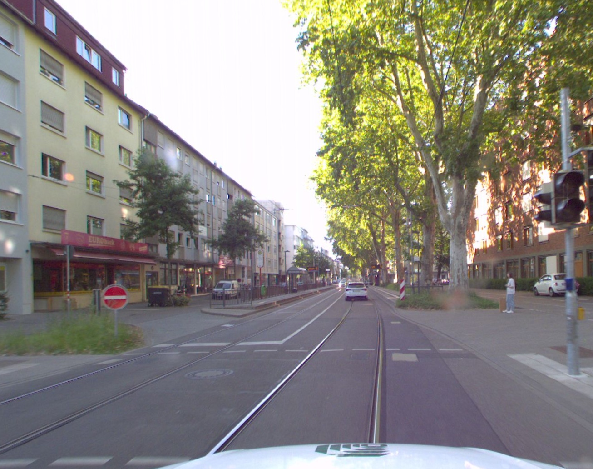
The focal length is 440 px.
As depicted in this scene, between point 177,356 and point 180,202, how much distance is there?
2089cm

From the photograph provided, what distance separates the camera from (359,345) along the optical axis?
996cm

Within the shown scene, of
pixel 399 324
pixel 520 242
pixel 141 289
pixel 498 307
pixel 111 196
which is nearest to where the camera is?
pixel 399 324

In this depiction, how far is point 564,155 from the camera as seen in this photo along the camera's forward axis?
670 cm

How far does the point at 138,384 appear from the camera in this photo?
700 centimetres

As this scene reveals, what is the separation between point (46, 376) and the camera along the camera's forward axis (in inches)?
326

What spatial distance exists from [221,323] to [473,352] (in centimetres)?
1053

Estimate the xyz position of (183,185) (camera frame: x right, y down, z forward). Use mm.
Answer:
(-7272, -3097, 30823)

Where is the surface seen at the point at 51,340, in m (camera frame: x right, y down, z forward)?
(-5.89, 2.60, 11.29)

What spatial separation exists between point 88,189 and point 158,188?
4110 millimetres

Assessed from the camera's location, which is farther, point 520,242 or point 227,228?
point 227,228

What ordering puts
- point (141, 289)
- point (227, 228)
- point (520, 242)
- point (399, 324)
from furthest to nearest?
point (227, 228) > point (520, 242) > point (141, 289) > point (399, 324)

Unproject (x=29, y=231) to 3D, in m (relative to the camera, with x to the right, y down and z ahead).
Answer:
(-13.53, -0.03, 24.52)

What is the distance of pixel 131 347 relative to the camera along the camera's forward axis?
1143 cm

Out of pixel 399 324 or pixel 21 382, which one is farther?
pixel 399 324

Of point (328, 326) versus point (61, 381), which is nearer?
point (61, 381)

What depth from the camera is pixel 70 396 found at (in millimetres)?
6422

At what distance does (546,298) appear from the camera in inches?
978

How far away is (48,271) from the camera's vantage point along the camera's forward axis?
27239 mm

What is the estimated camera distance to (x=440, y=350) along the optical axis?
29.2 ft

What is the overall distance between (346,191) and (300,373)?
44.6m

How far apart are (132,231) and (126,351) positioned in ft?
67.7

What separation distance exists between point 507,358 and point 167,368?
254 inches
